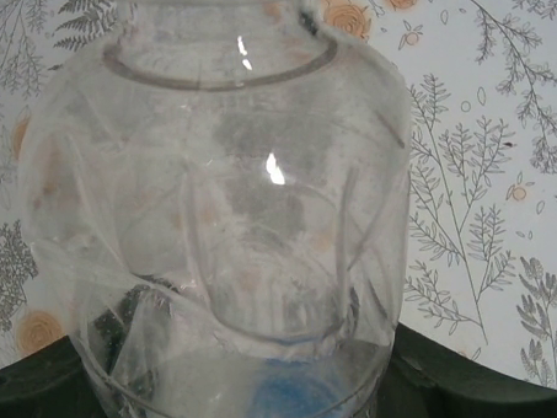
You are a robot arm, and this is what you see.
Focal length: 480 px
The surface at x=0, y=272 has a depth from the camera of 34.9cm.
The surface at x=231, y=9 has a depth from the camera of 33.1cm.
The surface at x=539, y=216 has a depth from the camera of 29.9cm.
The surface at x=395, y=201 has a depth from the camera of 30.7cm.
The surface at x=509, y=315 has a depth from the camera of 29.7cm.
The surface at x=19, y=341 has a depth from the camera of 34.2cm.
